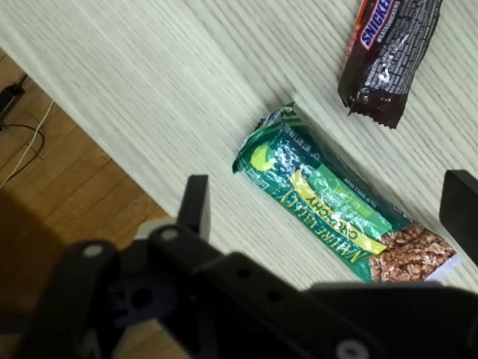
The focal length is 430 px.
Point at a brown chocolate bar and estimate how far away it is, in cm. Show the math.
Position in the image: (397, 33)
Edge pixels: (360, 8), (434, 32)
Span in the image = √((434 - 360)² + (32 - 8)²) = 78 px
Actual span ≈ 3.6 cm
Depth = focal length × actual span / span in the image = 430 × 3.6 / 78 = 19.8 cm
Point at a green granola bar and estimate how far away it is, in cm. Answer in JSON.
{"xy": [335, 202], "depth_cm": 23.1}
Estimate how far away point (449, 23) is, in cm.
21.5
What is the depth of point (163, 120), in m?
0.25
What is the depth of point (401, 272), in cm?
24.2
